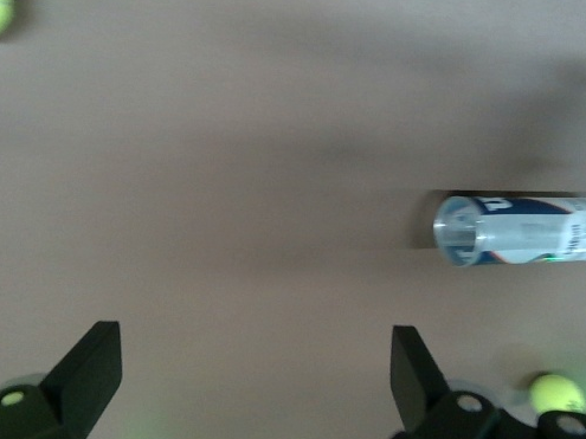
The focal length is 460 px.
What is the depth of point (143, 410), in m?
0.547
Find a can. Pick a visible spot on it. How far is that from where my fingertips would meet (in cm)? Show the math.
Where the fingertips would meet: at (256, 351), depth ≈ 16.4 cm
Can: at (480, 231), depth ≈ 46.8 cm
Forward = object depth - fingertip depth = 46.8 - 16.4 = 30.4 cm
Right of the fingertips ≈ 20.9 cm
Down from the fingertips ≈ -0.7 cm
Straight-line distance = √(forward² + right² + down²) = √(30.4² + 20.9² + (-0.7)²) = 36.9 cm
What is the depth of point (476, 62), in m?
0.464
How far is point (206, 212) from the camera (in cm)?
46.1
